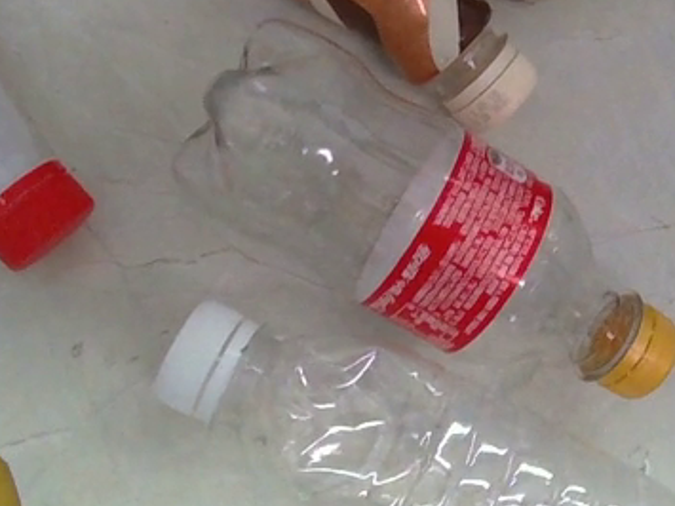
Suppose the image is cut down the middle and the two halves trade places. Would the white cap near (204, 352) then sit in the left-hand half? no
Facing the same way as the lens, would the white cap near (204, 352) be off to your left or right? left
In the camera image, which way should you move to go from the red cap near (44, 206) toward the yellow cap near (649, 362), left or right? right
If you stuck a marker halfway between the red cap near (44, 206) and the yellow cap near (649, 362), which side of the marker would the red cap near (44, 206) be on, right or left? left
Starting a slow upward pan at the bottom of the picture, which would a viewer see before the other: the red cap near (44, 206) or the yellow cap near (649, 362)? the yellow cap
